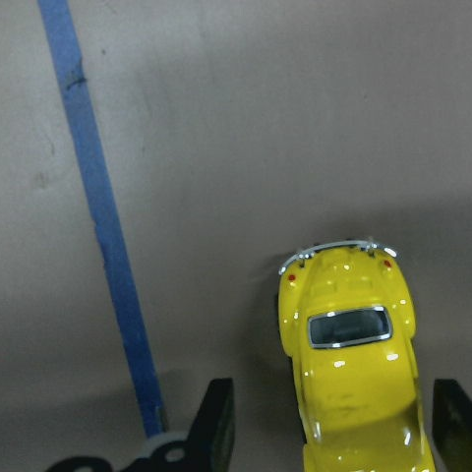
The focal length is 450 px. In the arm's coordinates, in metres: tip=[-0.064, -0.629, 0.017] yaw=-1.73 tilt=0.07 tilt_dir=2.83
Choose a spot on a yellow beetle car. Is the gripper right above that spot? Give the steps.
Yellow beetle car: pixel (346, 317)
Where the gripper would land: (330, 400)
Error right in the picture ≈ 0.003 m
Error up in the picture ≈ 0.035 m
Picture right, in the arm's axes = (cos(yaw), sin(yaw)) = (cos(-1.73), sin(-1.73)) = (-0.159, -0.987)
Picture up, in the arm's axes = (-sin(yaw), cos(yaw)) = (0.987, -0.159)
Move = error right × picture right + error up × picture up = 0.003 × (-0.159, -0.987) + 0.035 × (0.987, -0.159) = (0.034, -0.009) m
Target = tip + move = (-0.064, -0.629) + (0.034, -0.009) = (-0.030, -0.638) m
Distance to move = √(0.034² + (-0.009)²) = 0.035 m
Lined up (within 0.02 m)? 0.035 ≥ 0.02, so no
